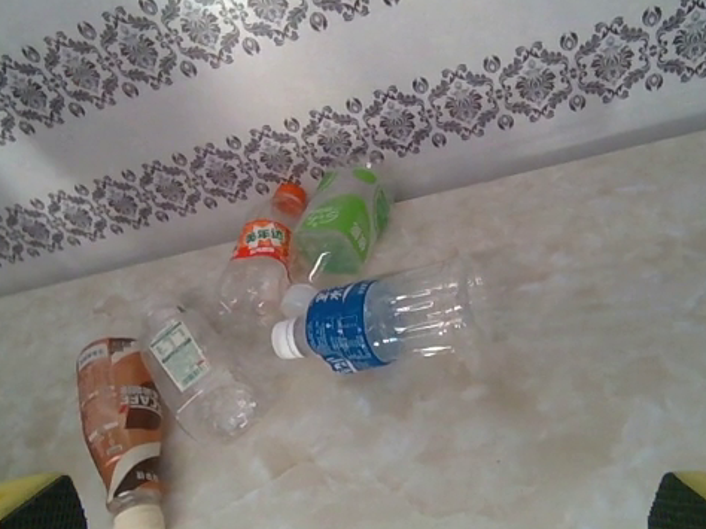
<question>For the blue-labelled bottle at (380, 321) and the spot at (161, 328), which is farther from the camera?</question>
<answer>The spot at (161, 328).</answer>
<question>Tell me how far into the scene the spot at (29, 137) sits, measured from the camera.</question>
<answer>Approximately 559 millimeters.</answer>
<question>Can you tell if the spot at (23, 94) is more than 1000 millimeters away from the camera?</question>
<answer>No.</answer>
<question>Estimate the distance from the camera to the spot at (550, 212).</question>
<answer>Approximately 472 millimeters.</answer>
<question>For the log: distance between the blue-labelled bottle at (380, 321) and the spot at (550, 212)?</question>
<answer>Approximately 183 millimeters.</answer>
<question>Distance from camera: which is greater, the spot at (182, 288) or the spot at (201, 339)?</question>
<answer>The spot at (182, 288).</answer>
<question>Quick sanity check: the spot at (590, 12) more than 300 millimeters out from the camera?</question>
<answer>Yes.</answer>
